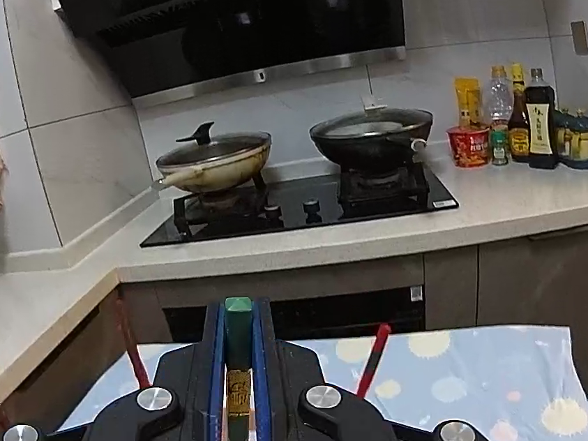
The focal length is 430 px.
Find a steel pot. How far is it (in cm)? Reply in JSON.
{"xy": [378, 139], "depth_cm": 93.7}
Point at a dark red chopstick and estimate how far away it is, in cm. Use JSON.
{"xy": [382, 331], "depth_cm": 29.7}
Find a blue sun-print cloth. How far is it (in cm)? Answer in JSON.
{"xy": [510, 382], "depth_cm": 43.3}
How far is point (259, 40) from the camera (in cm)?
119.7
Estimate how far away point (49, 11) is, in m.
1.012
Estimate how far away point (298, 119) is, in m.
1.353
